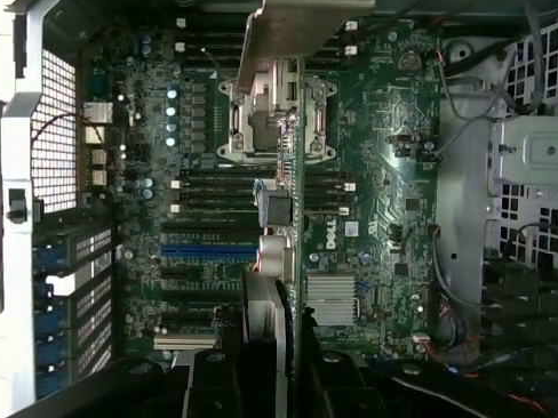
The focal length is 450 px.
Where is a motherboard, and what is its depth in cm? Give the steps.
Position in the image: (185, 155)
Edges: (93, 190), (435, 186)
Apparent size = √((435 - 93)² + (190 - 186)²) = 342 px
Real size ≈ 30.1 cm
Distance = focal length · real size / apparent size = 450 · 30.1 / 342 = 39.6 cm
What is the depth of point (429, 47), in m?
0.392
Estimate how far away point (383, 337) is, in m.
0.405
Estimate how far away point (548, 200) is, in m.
0.343
